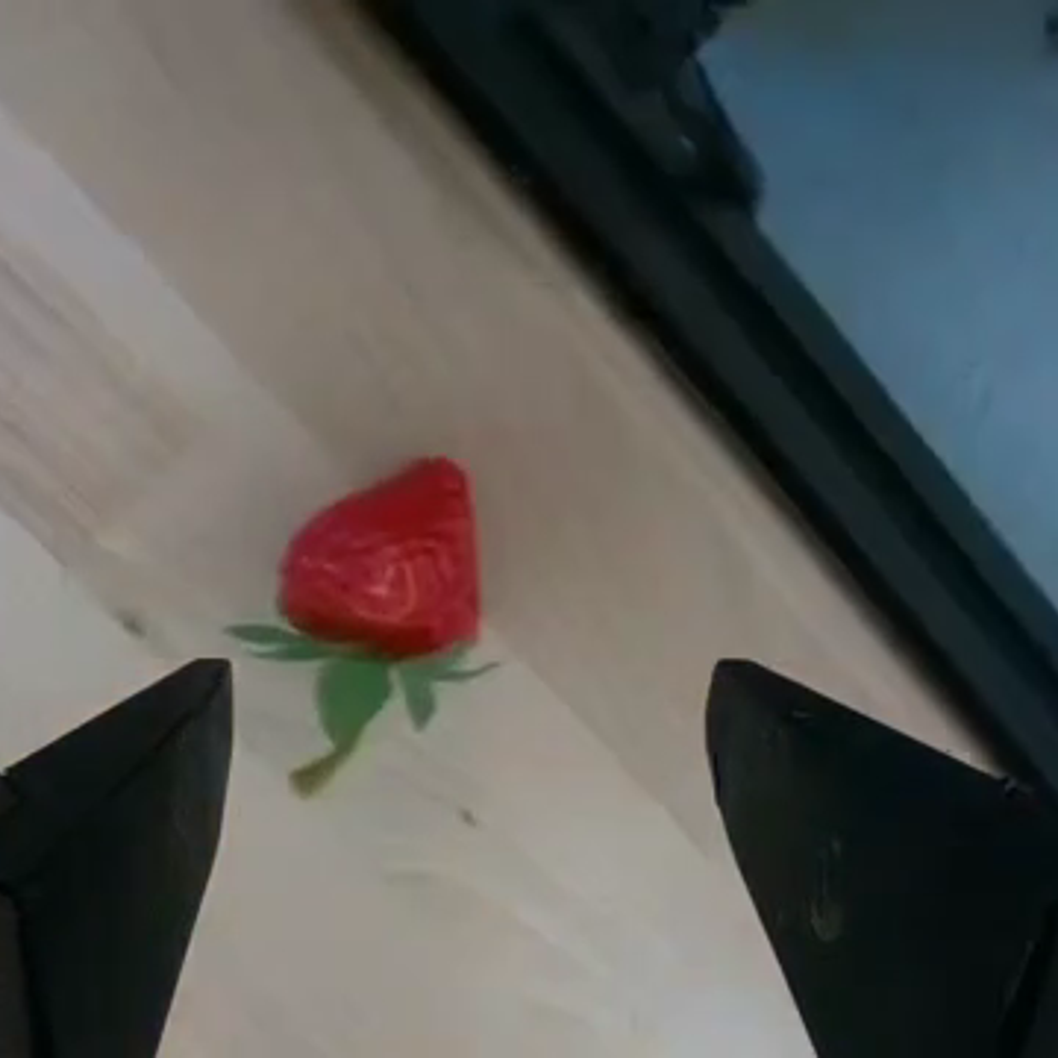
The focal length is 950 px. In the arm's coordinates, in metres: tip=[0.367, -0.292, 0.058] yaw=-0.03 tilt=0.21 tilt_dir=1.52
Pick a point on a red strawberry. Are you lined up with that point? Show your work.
Red strawberry: pixel (389, 559)
Spot straight below the gripper: (459, 638)
Offset right in the image ≈ -0.010 m
Offset up in the image ≈ 0.013 m
Image right, in the arm's axes = (cos(yaw), sin(yaw)) = (cos(-0.03), sin(-0.03)) = (1.000, -0.030)
Image up, in the arm's axes = (-sin(yaw), cos(yaw)) = (0.030, 1.000)
Move = offset right * image right + offset up * image up = -0.010 * (1.000, -0.030) + 0.013 * (0.030, 1.000) = (-0.010, 0.013) m
Goal = tip + move = (0.367, -0.292) + (-0.010, 0.013) = (0.357, -0.279) m
Distance to move = sqrt((-0.010)^2 + 0.013^2) = 0.016 m
Lined up (within 0.02 m)? 0.016 < 0.02, so yes
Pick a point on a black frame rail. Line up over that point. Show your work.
Black frame rail: pixel (824, 383)
Spot straight below the gripper: (459, 638)
Offset right in the image ≈ 0.058 m
Offset up in the image ≈ 0.037 m
Image right, in the arm's axes = (cos(yaw), sin(yaw)) = (cos(-0.03), sin(-0.03)) = (1.000, -0.030)
Image up, in the arm's axes = (-sin(yaw), cos(yaw)) = (0.030, 1.000)
Move = offset right * image right + offset up * image up = 0.058 * (1.000, -0.030) + 0.037 * (0.030, 1.000) = (0.059, 0.035) m
Goal = tip + move = (0.367, -0.292) + (0.059, 0.035) = (0.426, -0.257) m
Distance to move = sqrt(0.059^2 + 0.035^2) = 0.069 m
Lined up to begin with (within 0.02 m)? 0.069 >= 0.02, so no
